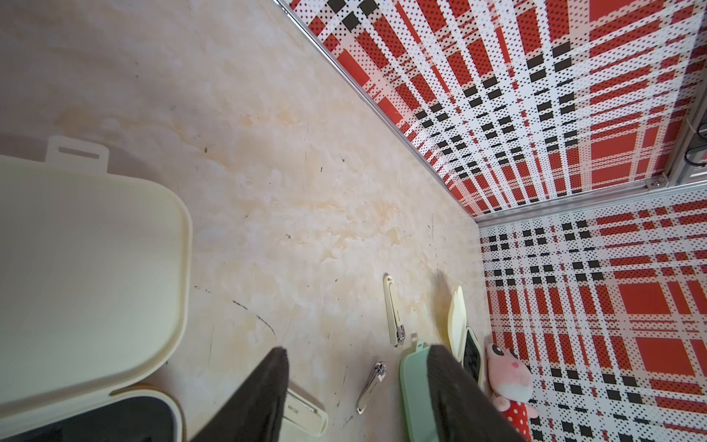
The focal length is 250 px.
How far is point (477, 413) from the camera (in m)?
0.063
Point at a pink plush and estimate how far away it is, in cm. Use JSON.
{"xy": [509, 373], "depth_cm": 57.1}
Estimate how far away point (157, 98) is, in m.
0.183
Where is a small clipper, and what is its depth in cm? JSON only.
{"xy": [376, 376], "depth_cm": 29.8}
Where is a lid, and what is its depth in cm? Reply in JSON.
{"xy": [97, 231], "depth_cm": 13.0}
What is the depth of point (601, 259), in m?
0.664
